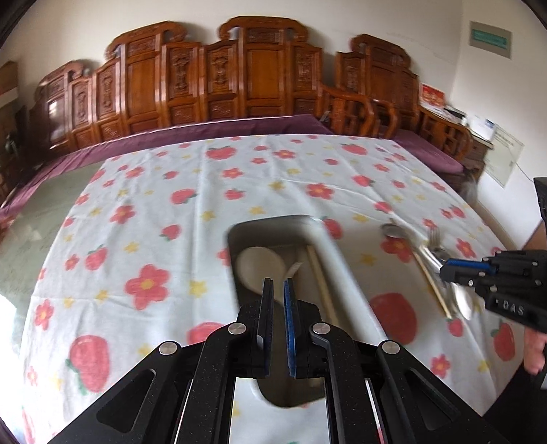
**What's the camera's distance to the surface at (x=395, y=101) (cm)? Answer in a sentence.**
The estimated depth of the surface at (x=395, y=101) from the camera is 124.0 centimetres.

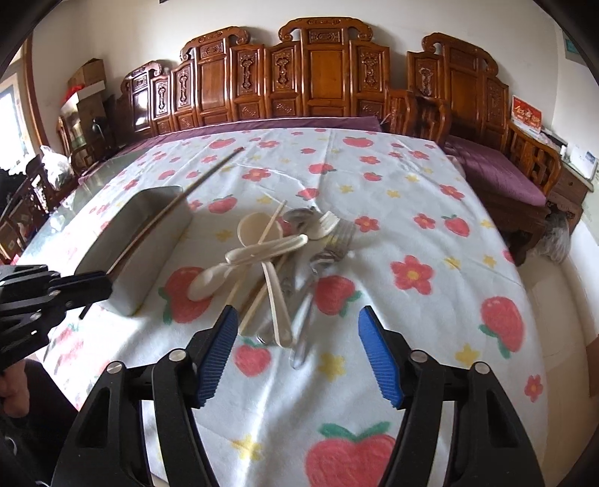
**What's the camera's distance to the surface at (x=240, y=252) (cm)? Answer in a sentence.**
The estimated depth of the surface at (x=240, y=252) from the camera is 24.9 centimetres.

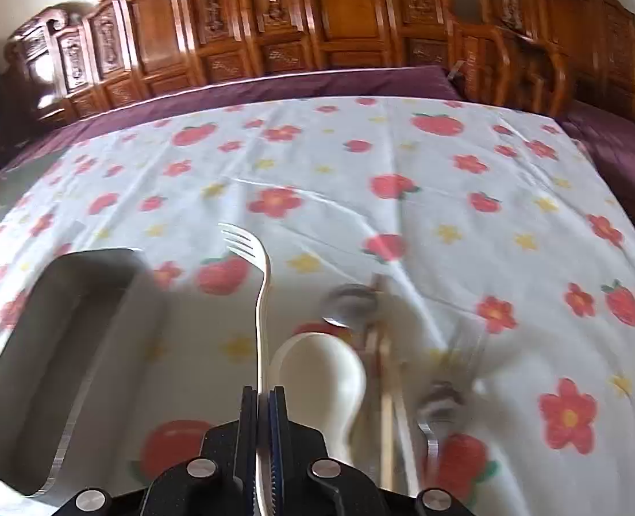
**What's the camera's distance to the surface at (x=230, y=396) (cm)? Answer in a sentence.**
The estimated depth of the surface at (x=230, y=396) from the camera is 22.1 centimetres.

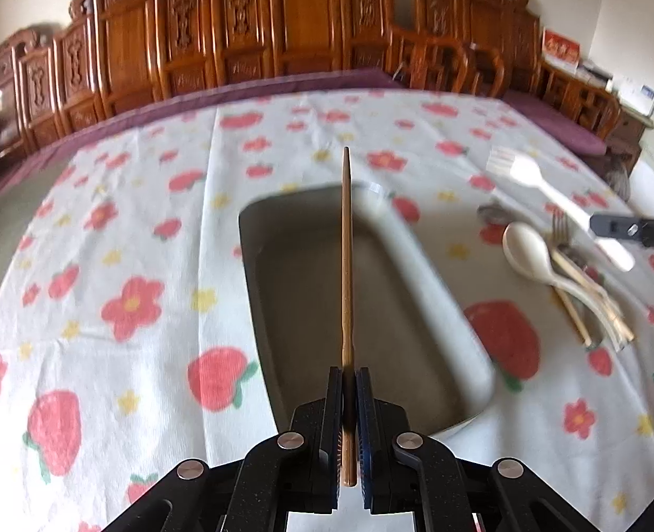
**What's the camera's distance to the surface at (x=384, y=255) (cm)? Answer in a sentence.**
The estimated depth of the surface at (x=384, y=255) from the camera is 28.7 centimetres.

